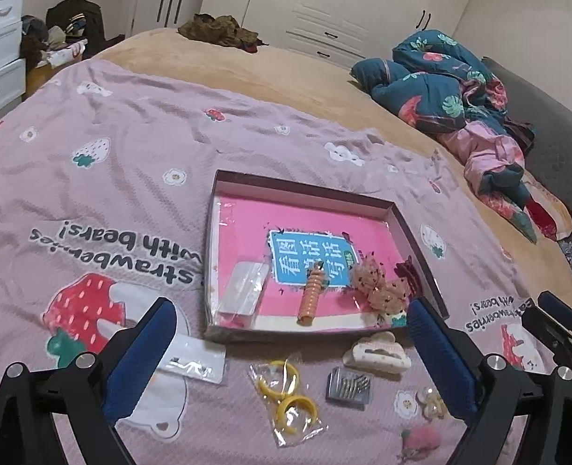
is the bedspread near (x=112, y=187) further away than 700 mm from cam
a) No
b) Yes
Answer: a) No
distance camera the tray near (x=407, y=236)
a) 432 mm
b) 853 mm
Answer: a) 432 mm
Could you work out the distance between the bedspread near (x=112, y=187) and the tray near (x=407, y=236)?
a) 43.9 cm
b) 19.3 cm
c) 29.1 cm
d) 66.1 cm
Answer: a) 43.9 cm
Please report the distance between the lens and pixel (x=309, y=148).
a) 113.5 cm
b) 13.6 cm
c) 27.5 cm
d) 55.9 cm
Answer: d) 55.9 cm
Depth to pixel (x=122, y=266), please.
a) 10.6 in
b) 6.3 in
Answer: a) 10.6 in
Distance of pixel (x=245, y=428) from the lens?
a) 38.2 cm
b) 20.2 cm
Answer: b) 20.2 cm
